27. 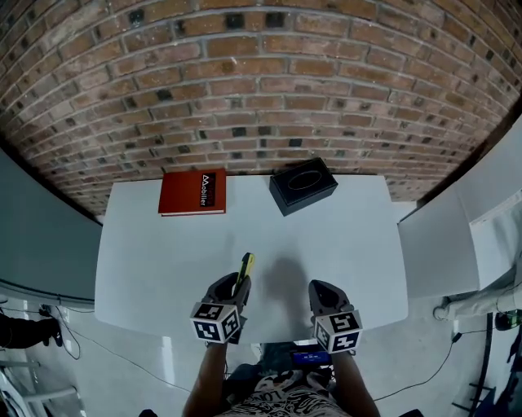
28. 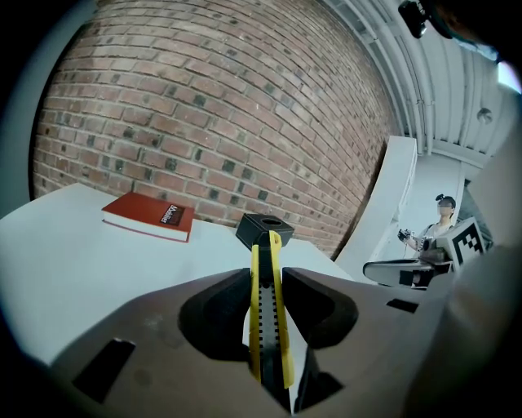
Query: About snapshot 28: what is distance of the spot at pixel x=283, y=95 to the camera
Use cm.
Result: 38.4 centimetres
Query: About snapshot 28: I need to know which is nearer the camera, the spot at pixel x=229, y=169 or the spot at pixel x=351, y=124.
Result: The spot at pixel x=229, y=169
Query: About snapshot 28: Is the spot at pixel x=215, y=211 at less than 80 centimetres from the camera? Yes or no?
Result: Yes
